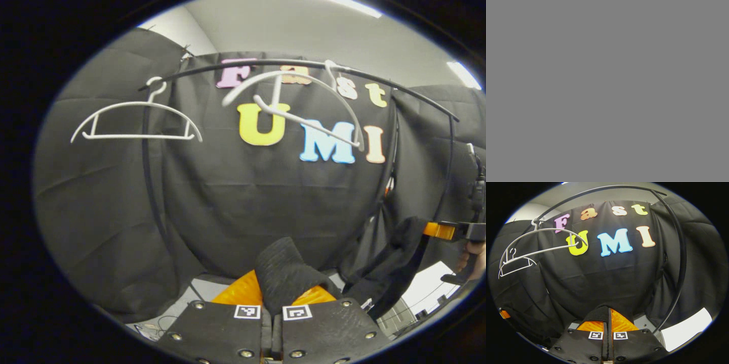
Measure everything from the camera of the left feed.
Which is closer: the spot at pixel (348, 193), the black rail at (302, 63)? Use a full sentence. Out of the spot at pixel (348, 193) and the black rail at (302, 63), closest to the camera is the black rail at (302, 63).
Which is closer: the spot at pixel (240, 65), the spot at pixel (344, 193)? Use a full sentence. Out of the spot at pixel (240, 65) and the spot at pixel (344, 193), closest to the camera is the spot at pixel (240, 65).
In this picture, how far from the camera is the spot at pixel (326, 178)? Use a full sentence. The camera sees the spot at pixel (326, 178) at a depth of 63.4 centimeters.
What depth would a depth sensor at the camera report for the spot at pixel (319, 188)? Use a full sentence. The spot at pixel (319, 188) is at a depth of 65.0 centimeters.
